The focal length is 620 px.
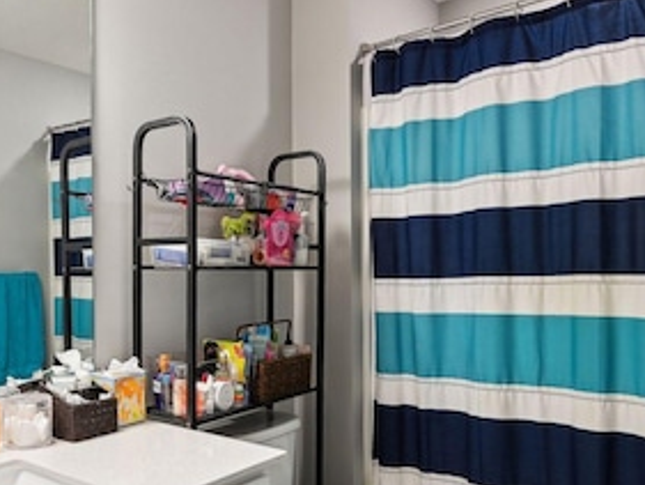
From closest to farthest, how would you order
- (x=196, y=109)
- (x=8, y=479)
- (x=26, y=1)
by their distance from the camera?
(x=8, y=479) → (x=26, y=1) → (x=196, y=109)

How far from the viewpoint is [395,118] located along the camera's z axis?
231 centimetres

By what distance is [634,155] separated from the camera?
1950mm

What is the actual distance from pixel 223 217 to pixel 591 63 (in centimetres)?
118

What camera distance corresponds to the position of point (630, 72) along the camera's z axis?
1966mm

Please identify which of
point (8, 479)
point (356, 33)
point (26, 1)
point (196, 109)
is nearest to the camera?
point (8, 479)

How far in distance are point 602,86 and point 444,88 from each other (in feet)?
1.53

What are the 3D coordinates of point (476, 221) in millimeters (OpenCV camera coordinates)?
(472, -60, 2145)

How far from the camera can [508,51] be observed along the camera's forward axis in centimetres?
215

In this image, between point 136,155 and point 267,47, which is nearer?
point 136,155

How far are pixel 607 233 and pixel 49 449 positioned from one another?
1.64 metres

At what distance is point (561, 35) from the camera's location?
2.08 metres

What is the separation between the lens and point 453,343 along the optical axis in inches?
85.2

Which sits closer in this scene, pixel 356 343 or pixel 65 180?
pixel 65 180

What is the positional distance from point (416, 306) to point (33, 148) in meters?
1.36

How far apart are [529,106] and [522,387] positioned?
0.87 metres

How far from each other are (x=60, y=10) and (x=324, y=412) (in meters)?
1.63

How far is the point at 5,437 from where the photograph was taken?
1.33 metres

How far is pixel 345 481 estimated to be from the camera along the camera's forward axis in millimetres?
2294

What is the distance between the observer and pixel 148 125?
174cm

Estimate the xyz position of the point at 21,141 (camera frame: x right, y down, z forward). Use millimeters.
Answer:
(-778, -262, 1501)

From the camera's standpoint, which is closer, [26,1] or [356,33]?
[26,1]

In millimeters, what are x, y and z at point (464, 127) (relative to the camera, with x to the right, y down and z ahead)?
(442, -371, 2196)
